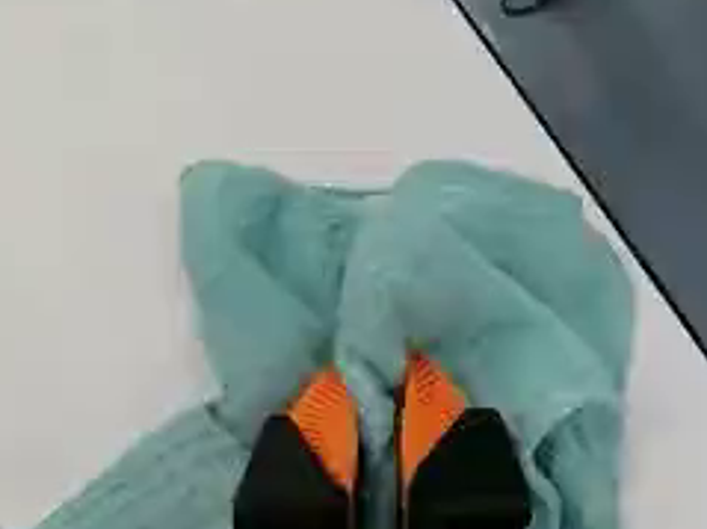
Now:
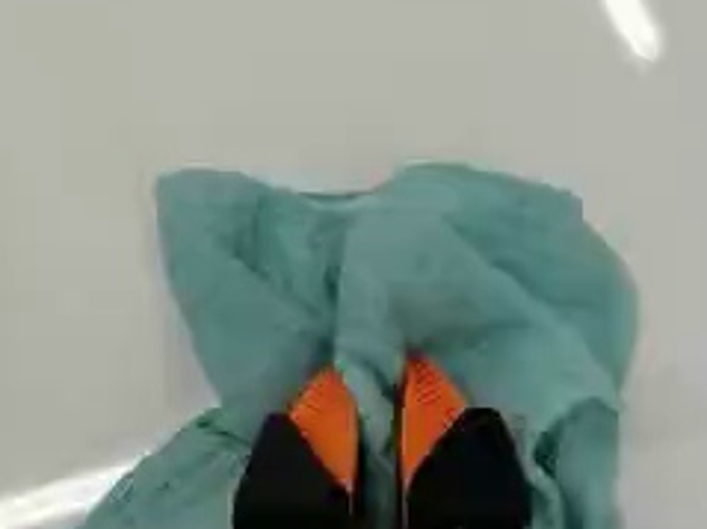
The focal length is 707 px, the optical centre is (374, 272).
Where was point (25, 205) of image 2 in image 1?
out of view
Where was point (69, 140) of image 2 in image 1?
out of view
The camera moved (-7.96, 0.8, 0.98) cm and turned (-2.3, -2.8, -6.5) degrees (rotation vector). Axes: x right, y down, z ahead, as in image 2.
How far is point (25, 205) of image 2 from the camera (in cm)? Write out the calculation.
Match in image 1: out of view, so can't triangulate
Estimated depth ≈ 25.9 cm
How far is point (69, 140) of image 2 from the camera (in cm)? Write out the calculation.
Match in image 1: out of view, so can't triangulate
Estimated depth ≈ 26.7 cm
